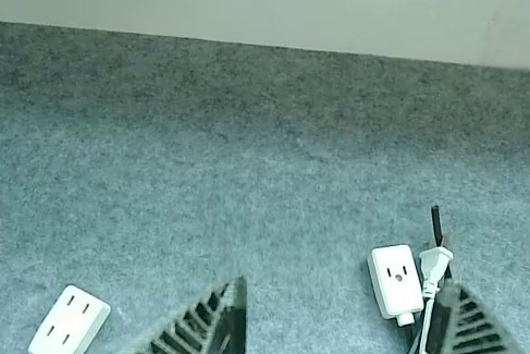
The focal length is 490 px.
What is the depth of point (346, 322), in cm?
35.3
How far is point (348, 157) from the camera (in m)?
0.413
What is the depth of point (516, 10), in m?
0.415
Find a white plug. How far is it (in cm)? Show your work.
Pixel: (392, 266)
Edge pixels: (387, 247), (406, 323)
Apparent size = sqrt((406 - 387)**2 + (323 - 247)**2) = 78 px
True size ~ 5.4 cm
Distance from the camera = focal length * true size / apparent size = 490 * 5.4 / 78 = 33.9 cm
